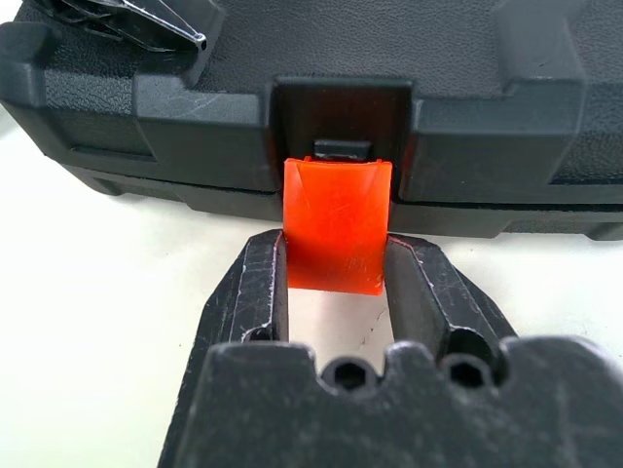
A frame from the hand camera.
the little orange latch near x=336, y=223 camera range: 10.1 centimeters
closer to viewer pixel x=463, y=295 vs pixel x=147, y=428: Pixel x=463, y=295
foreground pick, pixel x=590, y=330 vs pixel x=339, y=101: Pixel x=339, y=101
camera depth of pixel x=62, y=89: 11.3 centimeters
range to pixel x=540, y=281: 12.9 centimeters
